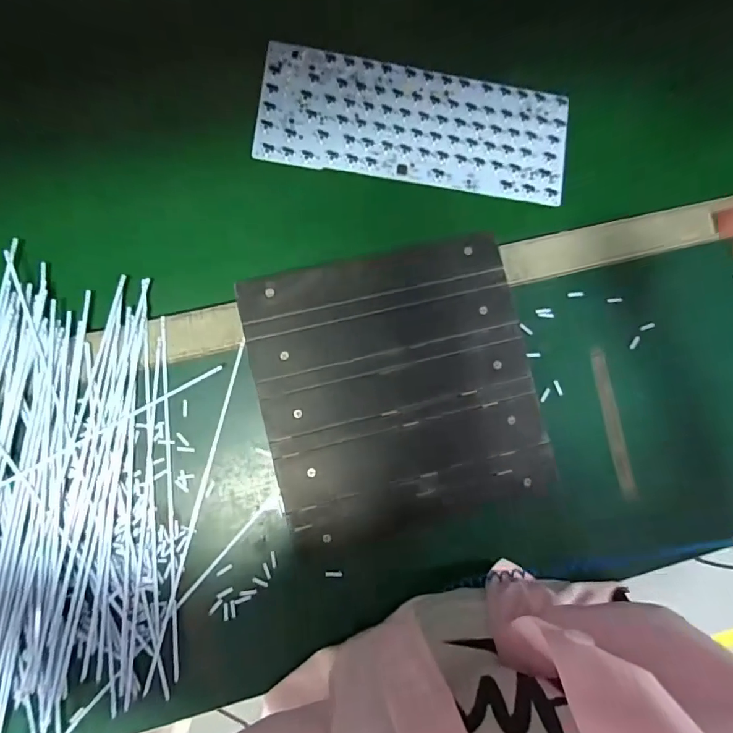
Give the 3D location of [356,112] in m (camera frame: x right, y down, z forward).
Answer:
(-0.010, -0.254, 0.457)

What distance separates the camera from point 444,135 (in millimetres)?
466

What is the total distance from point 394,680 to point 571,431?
1.021 ft

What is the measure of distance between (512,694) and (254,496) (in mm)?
266

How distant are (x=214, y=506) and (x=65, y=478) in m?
0.12

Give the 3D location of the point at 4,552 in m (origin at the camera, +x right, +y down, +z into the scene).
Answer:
(-0.300, 0.154, 0.379)

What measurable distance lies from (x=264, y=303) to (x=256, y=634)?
0.29 m

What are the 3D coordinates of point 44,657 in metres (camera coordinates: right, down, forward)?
(-0.262, 0.237, 0.374)

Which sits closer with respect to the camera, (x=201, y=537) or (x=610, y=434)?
(x=201, y=537)

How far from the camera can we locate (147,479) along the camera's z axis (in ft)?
1.31

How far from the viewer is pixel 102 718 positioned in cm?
38.4

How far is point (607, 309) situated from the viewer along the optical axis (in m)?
0.46

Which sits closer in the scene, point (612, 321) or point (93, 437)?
point (93, 437)

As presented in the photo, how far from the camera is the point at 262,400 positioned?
40.1 cm

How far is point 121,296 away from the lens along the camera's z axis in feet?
1.35

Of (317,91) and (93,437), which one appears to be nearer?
(93,437)

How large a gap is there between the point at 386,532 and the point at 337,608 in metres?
0.08

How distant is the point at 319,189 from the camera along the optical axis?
1.477ft

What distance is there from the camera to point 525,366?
0.43 metres

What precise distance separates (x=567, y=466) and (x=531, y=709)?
274mm

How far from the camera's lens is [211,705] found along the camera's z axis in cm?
38.9
